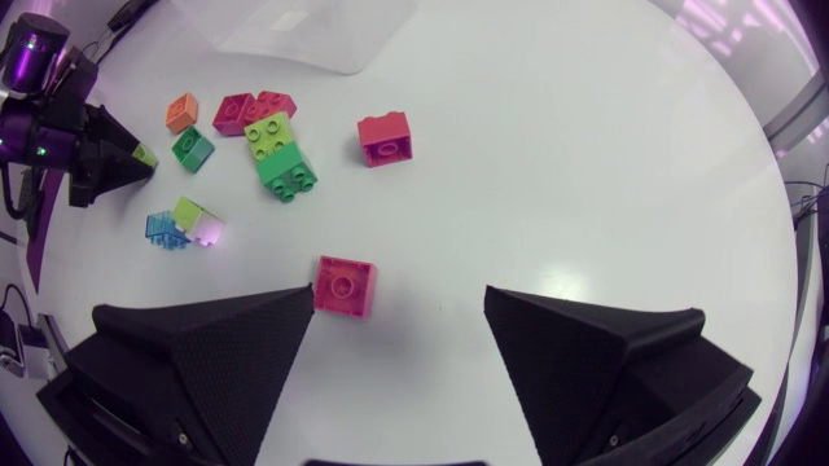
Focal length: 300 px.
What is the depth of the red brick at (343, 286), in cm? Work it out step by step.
Physical span ~ 3.2 cm
Edge pixels: (339, 313), (348, 259)
Span in the image = sqrt((348 - 339)**2 + (313 - 259)**2) = 55 px
Distance = focal length * physical span / span in the image = 300 * 3.2 / 55 = 17.5 cm
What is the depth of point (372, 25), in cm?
20.5
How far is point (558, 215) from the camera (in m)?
0.18
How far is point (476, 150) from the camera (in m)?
0.20
